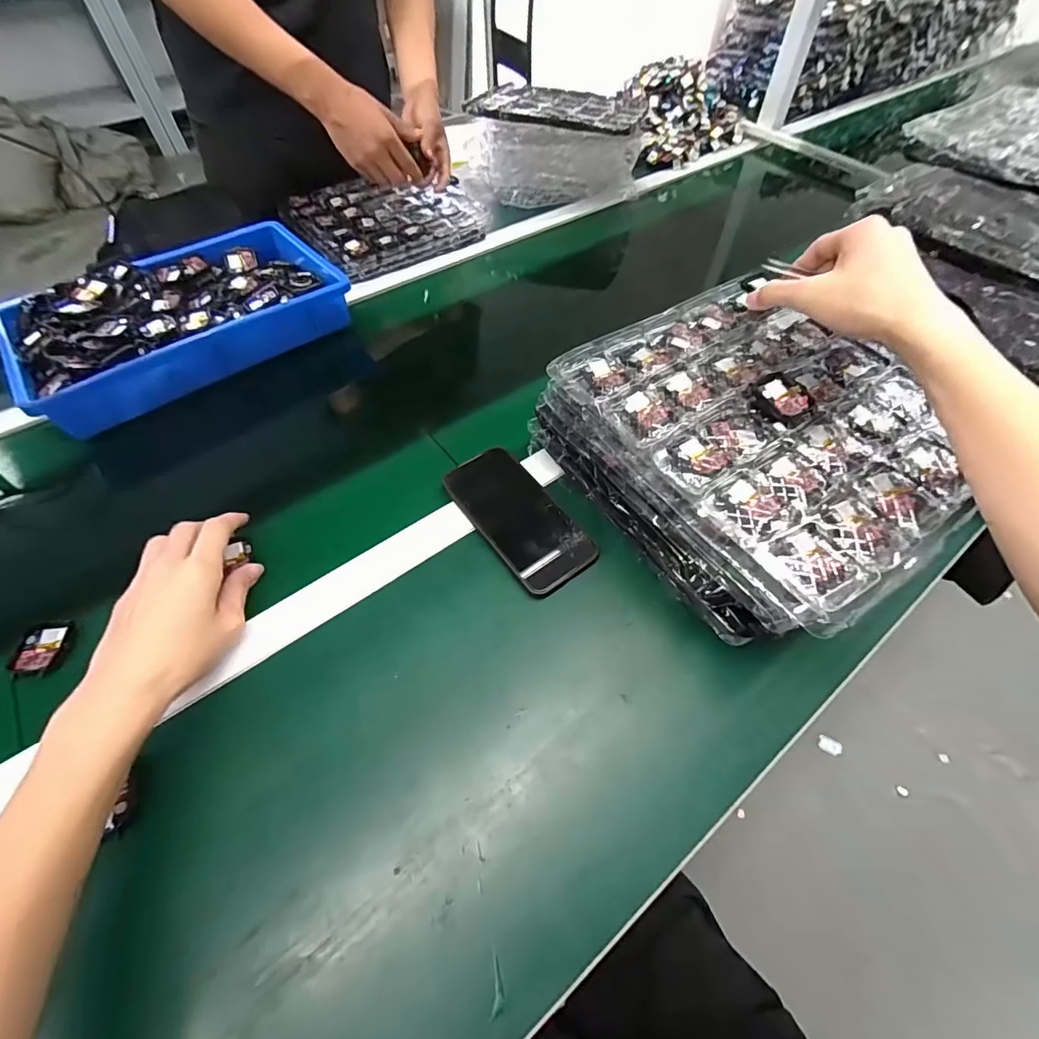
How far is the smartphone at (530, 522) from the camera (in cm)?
45.3
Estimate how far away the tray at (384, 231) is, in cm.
81.1
